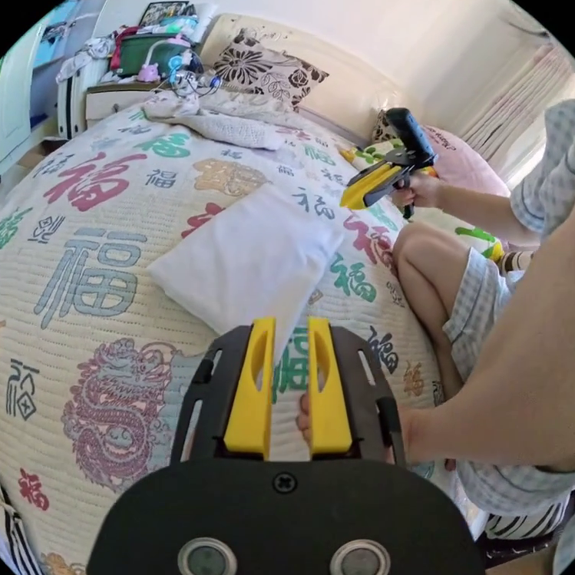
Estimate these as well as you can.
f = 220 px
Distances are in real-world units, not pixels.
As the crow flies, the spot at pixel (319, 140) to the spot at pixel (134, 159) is 0.970 m.
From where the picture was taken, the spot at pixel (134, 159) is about 0.406 m away.
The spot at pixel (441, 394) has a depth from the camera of 0.400 m.
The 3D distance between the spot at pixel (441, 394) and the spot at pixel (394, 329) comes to 0.221 m.
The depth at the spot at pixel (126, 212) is 0.309 m.
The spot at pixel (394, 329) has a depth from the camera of 0.419 m.
